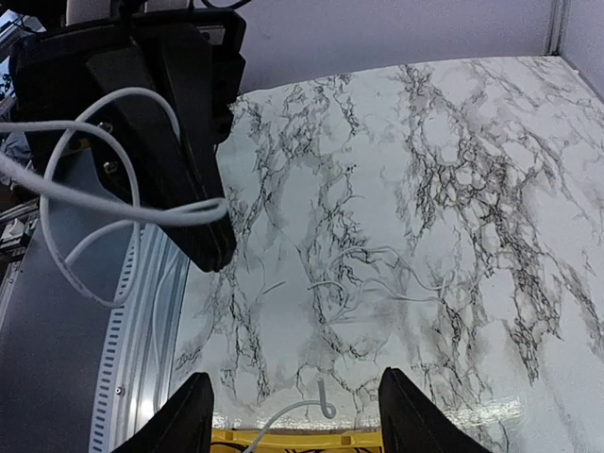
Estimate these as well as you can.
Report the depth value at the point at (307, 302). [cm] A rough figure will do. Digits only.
34
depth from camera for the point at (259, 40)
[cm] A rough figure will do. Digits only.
58
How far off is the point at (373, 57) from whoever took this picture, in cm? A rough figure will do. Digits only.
60
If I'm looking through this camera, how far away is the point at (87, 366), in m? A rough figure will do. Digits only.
0.37
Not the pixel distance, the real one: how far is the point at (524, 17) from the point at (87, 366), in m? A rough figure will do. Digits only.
1.00
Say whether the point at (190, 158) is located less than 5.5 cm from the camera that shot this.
No.
